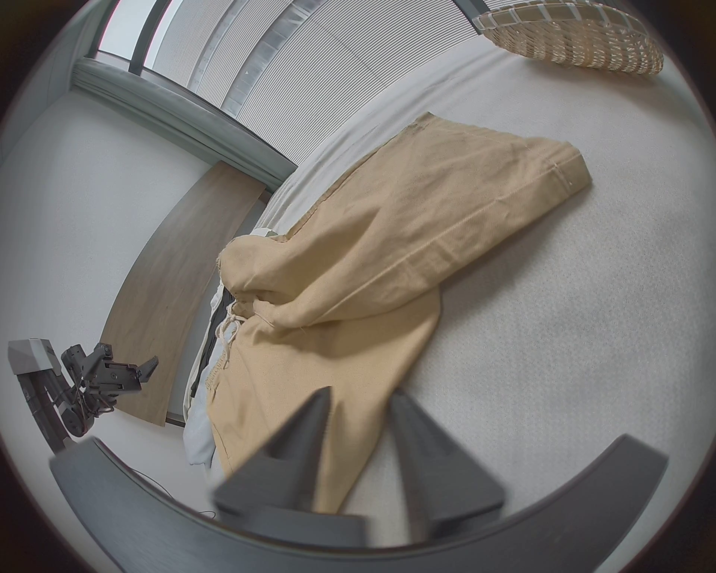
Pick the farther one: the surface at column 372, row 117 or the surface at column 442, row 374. surface at column 372, row 117
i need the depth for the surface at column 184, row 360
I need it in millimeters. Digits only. 638
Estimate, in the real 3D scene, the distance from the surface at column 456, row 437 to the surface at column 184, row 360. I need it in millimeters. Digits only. 1020
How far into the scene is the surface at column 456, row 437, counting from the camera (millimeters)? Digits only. 61
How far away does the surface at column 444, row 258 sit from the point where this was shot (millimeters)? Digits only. 73
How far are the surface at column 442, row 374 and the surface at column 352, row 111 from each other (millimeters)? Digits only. 1257
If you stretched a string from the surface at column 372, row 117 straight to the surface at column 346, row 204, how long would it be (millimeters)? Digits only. 379
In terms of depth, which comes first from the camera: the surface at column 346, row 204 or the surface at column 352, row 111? surface at column 346, row 204
